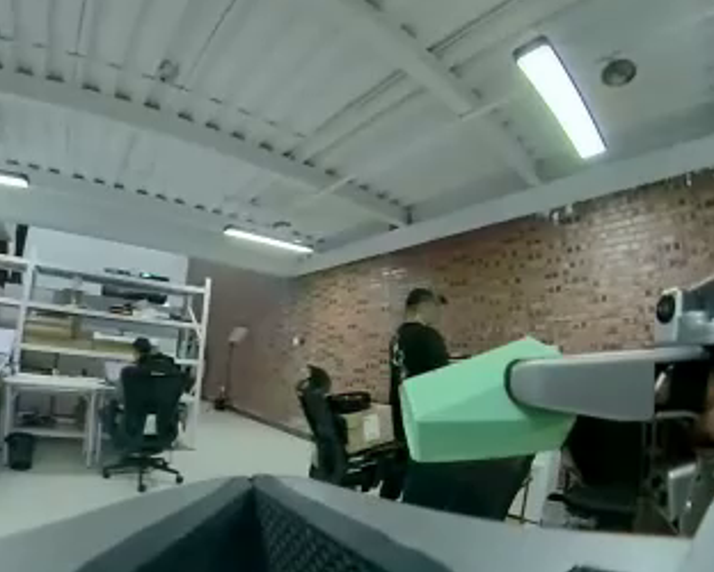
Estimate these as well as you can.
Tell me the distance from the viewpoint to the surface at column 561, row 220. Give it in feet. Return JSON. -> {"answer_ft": 15.3}
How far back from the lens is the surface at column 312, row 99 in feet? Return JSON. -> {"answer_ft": 11.9}
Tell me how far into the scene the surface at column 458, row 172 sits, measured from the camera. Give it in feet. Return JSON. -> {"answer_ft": 17.4}
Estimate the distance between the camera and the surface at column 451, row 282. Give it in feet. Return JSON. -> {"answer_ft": 19.1}
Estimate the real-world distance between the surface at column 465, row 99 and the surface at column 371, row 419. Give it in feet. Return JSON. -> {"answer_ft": 10.8}
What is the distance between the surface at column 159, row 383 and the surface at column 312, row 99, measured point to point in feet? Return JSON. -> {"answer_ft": 12.8}
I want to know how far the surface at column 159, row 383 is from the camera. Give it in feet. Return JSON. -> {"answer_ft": 12.2}
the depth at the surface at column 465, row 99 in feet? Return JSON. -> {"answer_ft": 11.0}
